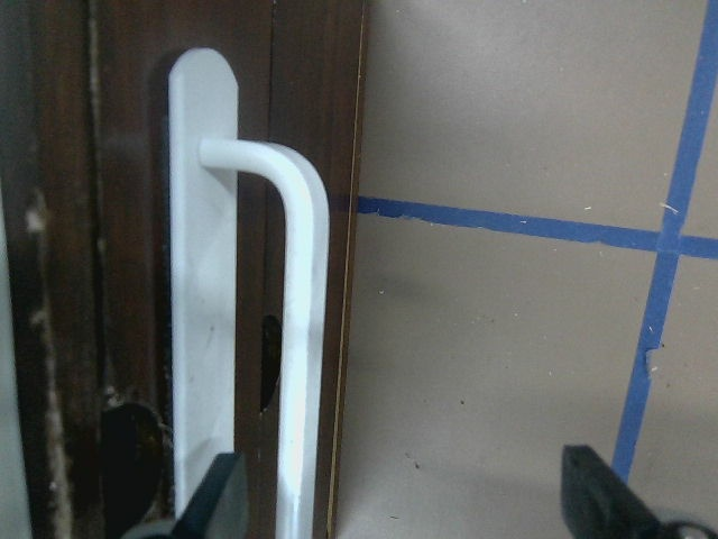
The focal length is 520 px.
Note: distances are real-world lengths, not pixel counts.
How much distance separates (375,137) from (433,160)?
34mm

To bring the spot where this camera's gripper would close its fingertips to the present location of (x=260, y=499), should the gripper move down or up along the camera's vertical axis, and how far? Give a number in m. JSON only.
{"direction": "down", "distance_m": 0.029}

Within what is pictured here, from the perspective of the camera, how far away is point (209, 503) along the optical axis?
0.12 meters

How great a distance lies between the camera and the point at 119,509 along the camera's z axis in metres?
0.12

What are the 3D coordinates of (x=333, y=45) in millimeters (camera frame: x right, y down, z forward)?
(-12, -97, 224)

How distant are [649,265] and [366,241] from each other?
0.14m

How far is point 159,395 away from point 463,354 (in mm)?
192

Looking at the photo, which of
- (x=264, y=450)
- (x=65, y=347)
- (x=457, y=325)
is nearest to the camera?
(x=65, y=347)

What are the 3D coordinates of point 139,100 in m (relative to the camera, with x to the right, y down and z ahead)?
(-0.047, -0.037, 0.111)

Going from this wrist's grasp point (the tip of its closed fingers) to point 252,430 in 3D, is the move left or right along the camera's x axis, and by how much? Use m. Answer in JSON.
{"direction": "left", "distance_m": 0.051}

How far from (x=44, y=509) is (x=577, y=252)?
9.57 inches

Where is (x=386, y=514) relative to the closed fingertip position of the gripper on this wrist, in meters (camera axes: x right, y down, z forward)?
(0.004, 0.094, 0.164)

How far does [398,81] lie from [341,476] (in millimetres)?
237

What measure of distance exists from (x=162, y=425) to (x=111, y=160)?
70 millimetres

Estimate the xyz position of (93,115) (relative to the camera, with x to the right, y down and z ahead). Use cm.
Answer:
(-5.1, -3.0, 10.0)

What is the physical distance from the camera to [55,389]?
0.329 feet

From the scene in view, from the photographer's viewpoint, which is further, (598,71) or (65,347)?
(598,71)

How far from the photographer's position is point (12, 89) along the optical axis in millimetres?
86

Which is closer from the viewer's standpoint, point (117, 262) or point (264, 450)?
point (117, 262)

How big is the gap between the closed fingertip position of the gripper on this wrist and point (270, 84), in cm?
12.6

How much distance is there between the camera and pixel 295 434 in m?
0.14

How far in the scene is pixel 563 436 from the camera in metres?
0.28

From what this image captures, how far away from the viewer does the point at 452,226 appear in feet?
0.92

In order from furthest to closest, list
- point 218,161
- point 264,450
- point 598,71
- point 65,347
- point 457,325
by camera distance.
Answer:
point 457,325
point 598,71
point 264,450
point 218,161
point 65,347

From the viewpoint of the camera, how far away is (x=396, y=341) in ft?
0.99

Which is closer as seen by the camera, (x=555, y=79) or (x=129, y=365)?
(x=129, y=365)

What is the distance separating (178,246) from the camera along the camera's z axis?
0.418 feet
